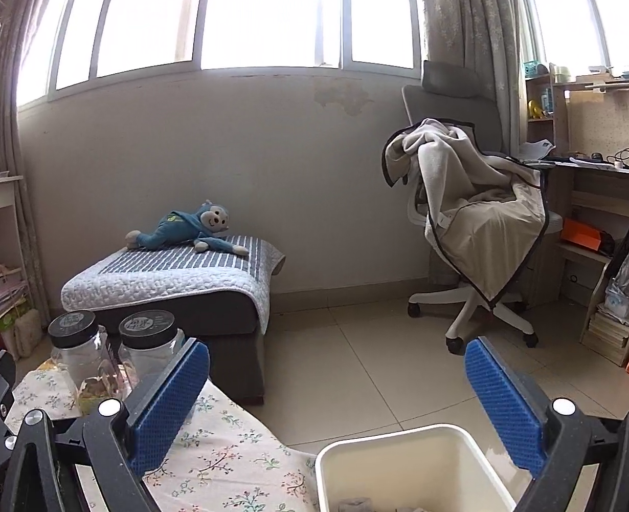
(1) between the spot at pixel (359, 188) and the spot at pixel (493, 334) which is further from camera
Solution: spot at pixel (359, 188)
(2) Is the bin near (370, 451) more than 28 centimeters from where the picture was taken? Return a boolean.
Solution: True
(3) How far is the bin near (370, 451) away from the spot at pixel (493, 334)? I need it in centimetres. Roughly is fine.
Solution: 93
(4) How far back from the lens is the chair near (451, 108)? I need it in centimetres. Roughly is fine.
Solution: 117
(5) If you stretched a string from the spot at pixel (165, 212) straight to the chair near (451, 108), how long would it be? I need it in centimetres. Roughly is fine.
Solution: 129
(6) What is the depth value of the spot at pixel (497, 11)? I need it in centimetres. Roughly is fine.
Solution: 98
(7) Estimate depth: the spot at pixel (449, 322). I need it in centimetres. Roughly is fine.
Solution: 120
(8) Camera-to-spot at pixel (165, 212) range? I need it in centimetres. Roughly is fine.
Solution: 118
